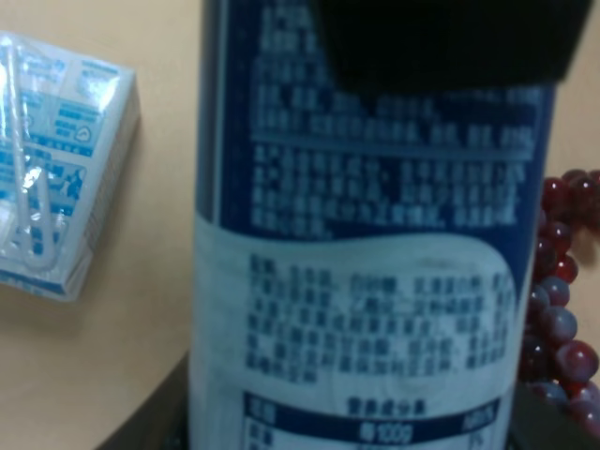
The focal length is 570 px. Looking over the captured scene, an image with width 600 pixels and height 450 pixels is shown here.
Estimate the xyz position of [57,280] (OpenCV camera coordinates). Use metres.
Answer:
(-0.102, 0.023, 0.240)

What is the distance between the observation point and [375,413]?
67 mm

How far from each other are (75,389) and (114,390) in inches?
0.69

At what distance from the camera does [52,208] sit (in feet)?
0.793

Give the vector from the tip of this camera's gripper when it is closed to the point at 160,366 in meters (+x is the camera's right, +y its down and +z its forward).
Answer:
(-0.071, 0.038, 0.159)

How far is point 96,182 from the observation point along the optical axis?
0.249m

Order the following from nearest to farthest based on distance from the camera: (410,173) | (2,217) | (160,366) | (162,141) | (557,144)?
(410,173), (2,217), (160,366), (162,141), (557,144)

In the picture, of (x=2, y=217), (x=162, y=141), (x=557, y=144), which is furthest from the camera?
(x=557, y=144)

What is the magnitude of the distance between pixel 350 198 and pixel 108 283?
0.807 ft

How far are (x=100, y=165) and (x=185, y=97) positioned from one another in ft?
0.296

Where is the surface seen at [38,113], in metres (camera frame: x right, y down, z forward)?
(-0.113, -0.048, 0.247)

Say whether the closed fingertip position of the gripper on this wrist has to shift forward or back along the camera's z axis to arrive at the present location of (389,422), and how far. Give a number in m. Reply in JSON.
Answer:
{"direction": "back", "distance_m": 0.053}

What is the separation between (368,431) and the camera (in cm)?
6.7

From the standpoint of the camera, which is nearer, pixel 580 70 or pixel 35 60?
pixel 35 60

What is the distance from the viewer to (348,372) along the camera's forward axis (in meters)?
0.066

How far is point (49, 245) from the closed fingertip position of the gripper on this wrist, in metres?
0.162

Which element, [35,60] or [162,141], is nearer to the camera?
[35,60]

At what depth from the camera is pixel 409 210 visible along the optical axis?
0.062 m

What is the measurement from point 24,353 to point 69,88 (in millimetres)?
123

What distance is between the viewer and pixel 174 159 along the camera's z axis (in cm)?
31.2

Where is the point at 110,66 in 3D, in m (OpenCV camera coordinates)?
(-0.087, -0.073, 0.262)

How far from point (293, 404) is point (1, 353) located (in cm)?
24.3

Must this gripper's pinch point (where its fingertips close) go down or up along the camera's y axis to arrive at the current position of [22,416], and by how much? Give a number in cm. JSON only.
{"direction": "down", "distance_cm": 5.6}

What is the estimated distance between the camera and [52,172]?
244mm

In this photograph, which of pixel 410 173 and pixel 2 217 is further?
pixel 2 217

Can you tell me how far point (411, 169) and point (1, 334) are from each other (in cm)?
26.1

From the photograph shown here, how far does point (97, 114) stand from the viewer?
0.834 feet
